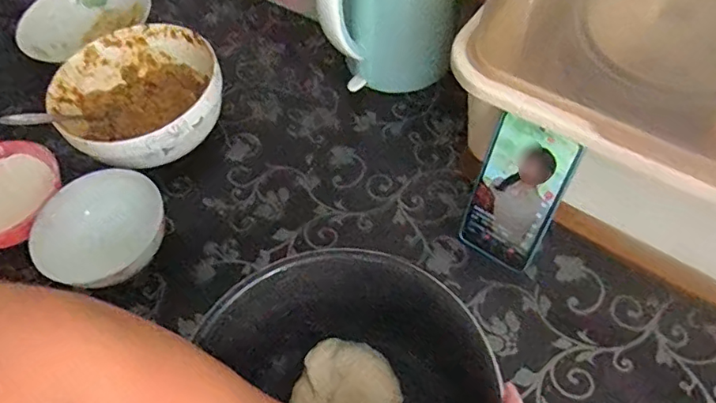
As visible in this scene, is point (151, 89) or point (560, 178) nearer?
point (560, 178)

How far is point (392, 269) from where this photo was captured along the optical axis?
1.751ft

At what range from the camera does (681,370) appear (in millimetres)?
520

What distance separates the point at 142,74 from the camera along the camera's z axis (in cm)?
78.5

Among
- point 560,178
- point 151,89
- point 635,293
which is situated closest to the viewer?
point 560,178

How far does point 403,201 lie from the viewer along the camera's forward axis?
65.2 cm

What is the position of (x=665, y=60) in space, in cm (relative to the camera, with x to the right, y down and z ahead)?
(34.8, -15.9, 60.3)

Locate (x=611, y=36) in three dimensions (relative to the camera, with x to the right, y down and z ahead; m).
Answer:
(0.290, -0.189, 0.611)

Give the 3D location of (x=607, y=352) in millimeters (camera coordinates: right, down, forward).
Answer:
(248, 150, 530)

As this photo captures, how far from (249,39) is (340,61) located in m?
0.171

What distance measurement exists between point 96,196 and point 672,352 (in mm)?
644

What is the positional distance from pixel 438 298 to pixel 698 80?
37.4 cm

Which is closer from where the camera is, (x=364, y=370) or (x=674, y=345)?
(x=364, y=370)

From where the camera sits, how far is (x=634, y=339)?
54.1cm

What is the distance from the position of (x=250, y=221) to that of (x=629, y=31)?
0.496 metres

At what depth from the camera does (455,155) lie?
686 millimetres

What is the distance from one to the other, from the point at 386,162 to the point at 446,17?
0.210 metres

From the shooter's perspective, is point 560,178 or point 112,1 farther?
point 112,1

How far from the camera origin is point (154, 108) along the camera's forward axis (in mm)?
734

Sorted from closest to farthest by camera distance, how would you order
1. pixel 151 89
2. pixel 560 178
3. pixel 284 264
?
pixel 284 264
pixel 560 178
pixel 151 89

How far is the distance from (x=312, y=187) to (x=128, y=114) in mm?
280

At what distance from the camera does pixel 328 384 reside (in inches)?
18.91

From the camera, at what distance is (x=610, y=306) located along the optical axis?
1.833 feet
